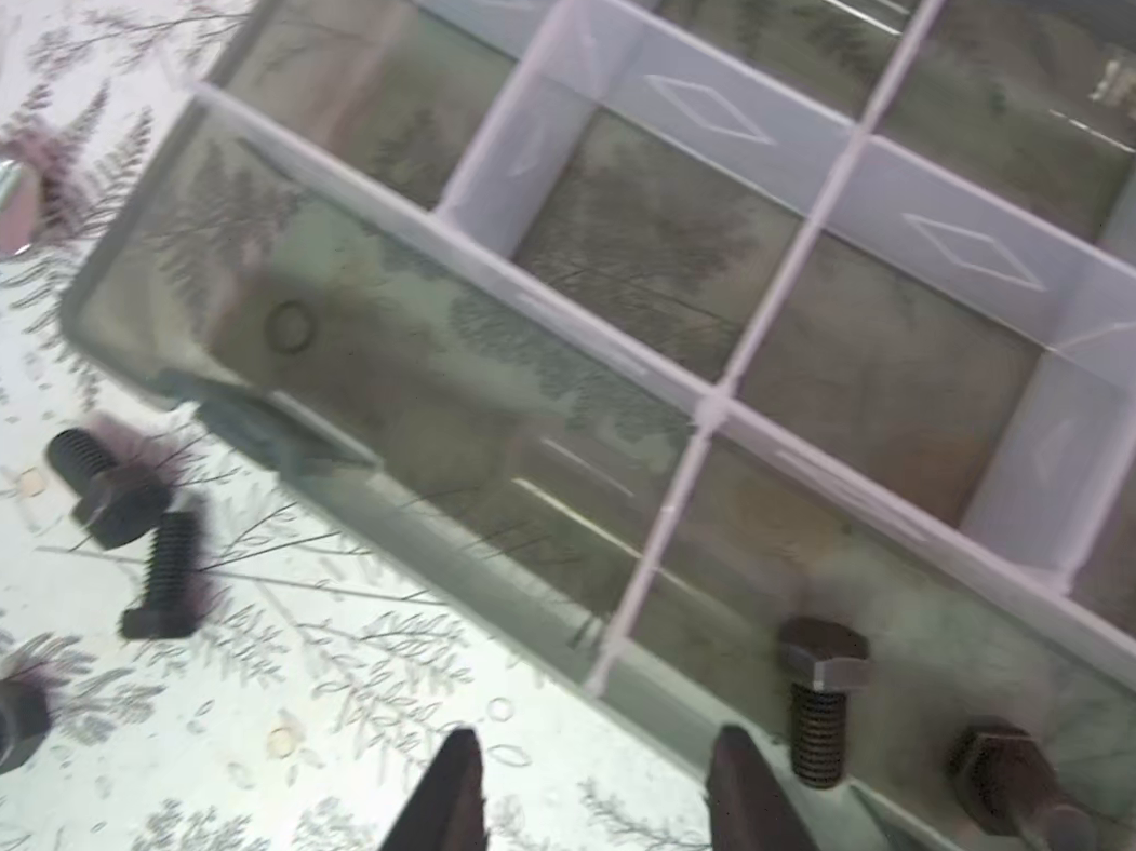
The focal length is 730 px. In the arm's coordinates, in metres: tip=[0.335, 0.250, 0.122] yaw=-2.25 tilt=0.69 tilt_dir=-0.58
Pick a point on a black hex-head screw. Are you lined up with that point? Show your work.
Black hex-head screw: at (122, 496)
Going straight down, the gripper lands at: (609, 692)
Gap right in the image ≈ -0.136 m
Gap up in the image ≈ 0.039 m
Image right, in the arm's axes = (cos(yaw), sin(yaw)) = (cos(-2.25), sin(-2.25)) = (-0.628, -0.778)
Image up, in the arm's axes = (-sin(yaw), cos(yaw)) = (0.778, -0.628)
Move = gap right × image right + gap up × image up = -0.136 × (-0.628, -0.778) + 0.039 × (0.778, -0.628) = (0.116, 0.081) m
Target = tip + move = (0.335, 0.250) + (0.116, 0.081) = (0.451, 0.331) m
Distance to move = √(0.116² + 0.081²) = 0.141 m
Lined up (within 0.02 m)? 0.141 ≥ 0.02, so no
